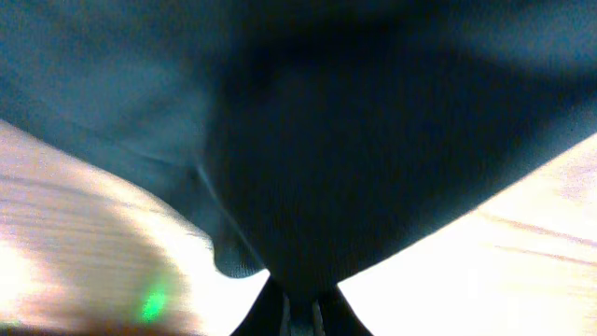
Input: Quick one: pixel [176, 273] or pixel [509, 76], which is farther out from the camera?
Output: pixel [176, 273]
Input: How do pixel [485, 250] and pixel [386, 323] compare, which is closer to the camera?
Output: pixel [485, 250]
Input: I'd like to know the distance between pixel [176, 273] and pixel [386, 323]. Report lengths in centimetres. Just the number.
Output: 13.8
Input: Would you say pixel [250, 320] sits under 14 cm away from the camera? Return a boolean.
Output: True
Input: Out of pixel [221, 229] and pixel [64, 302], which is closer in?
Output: pixel [221, 229]
